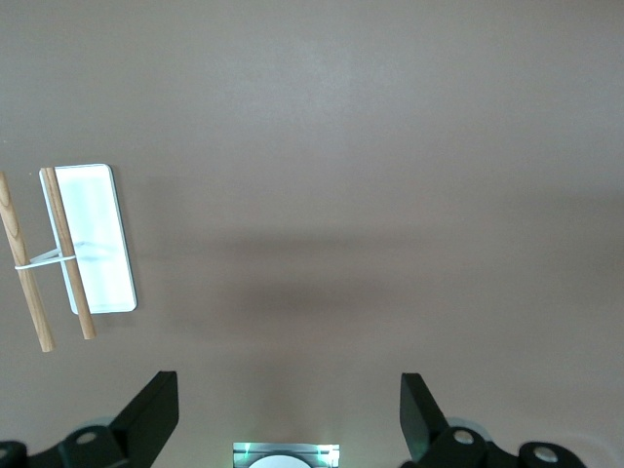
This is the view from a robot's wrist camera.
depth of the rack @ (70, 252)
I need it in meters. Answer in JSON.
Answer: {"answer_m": 0.505}
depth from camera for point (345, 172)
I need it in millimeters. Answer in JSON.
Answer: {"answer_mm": 572}
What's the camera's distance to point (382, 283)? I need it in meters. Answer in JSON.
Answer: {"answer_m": 0.615}
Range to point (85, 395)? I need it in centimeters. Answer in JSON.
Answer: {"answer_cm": 66.7}
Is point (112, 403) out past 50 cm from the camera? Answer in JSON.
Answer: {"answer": true}
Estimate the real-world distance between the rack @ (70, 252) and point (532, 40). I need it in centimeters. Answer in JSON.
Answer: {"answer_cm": 70.1}
